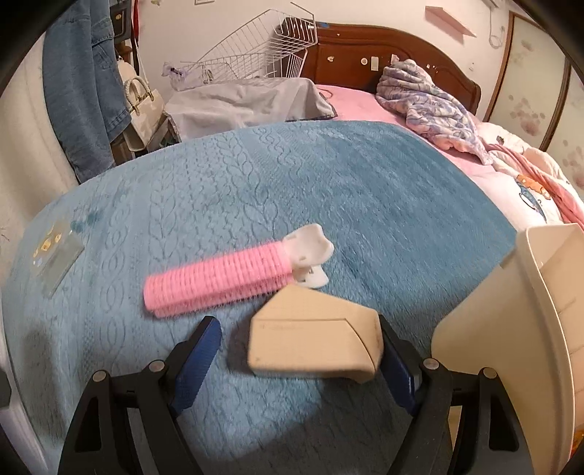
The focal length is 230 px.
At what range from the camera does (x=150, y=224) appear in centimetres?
15.6

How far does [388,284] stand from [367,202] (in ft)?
0.257

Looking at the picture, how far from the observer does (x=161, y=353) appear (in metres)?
0.102

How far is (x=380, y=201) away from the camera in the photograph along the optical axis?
7.27 inches

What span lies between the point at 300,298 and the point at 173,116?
26.17 inches

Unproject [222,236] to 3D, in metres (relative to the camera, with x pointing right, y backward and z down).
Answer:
(-0.051, -0.152, -0.015)

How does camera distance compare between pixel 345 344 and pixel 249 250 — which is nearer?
pixel 345 344

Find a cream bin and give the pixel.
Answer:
(511,329)

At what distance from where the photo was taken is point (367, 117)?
2.124 feet

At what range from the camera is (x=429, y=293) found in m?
0.133

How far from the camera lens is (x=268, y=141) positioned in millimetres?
237

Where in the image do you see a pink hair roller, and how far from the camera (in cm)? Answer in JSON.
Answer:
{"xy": [226, 278], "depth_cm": 10.9}

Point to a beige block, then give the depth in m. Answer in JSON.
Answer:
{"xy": [314, 340], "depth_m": 0.091}

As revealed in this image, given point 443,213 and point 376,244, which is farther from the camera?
point 443,213

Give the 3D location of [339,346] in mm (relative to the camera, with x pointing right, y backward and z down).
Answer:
(19, -89, 37)

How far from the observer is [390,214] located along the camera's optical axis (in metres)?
0.176

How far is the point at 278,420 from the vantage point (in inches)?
3.50

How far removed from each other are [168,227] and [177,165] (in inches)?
3.79

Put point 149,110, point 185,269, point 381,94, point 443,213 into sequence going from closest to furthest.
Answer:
point 185,269 < point 443,213 < point 149,110 < point 381,94

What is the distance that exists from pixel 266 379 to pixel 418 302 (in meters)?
0.104
